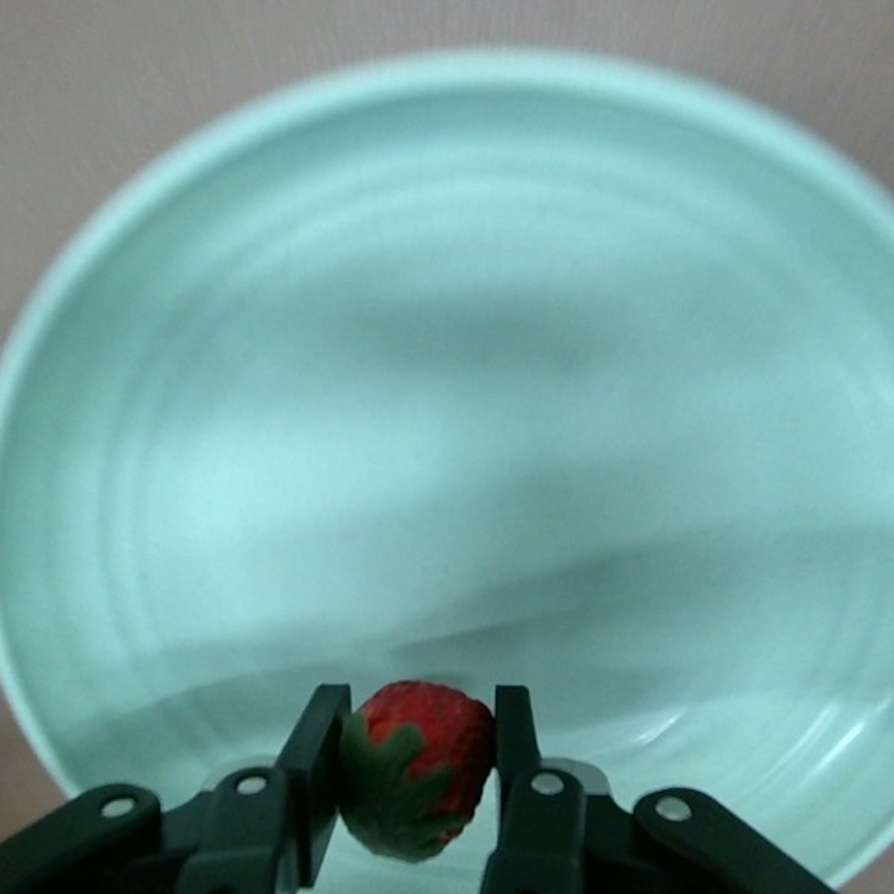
To fit around the strawberry near <414, 762>, the fingers should spread 1.1 inches.
